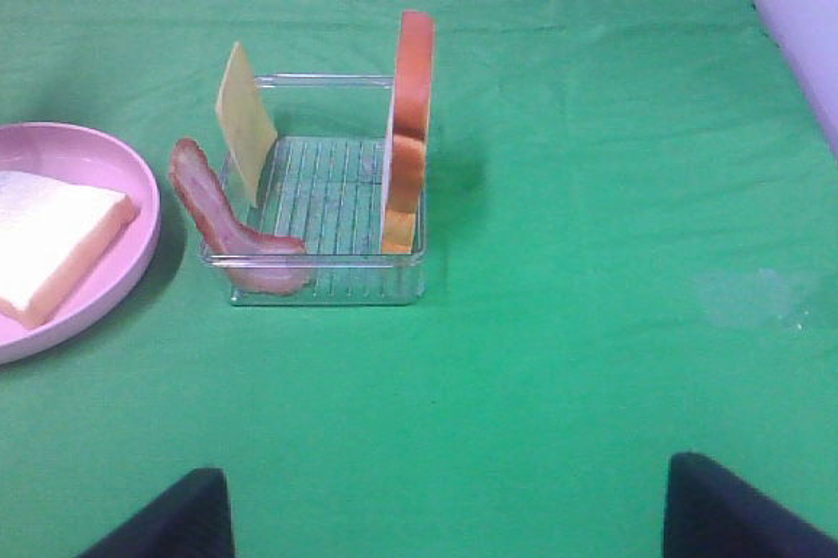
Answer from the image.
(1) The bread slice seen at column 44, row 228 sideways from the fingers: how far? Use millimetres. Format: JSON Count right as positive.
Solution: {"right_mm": -242}
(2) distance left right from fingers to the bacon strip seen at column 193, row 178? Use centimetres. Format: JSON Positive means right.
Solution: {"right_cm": -13.5}
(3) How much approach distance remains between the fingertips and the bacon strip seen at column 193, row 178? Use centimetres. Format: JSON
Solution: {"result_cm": 32.3}
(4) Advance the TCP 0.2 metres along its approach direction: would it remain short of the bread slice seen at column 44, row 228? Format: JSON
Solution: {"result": true}
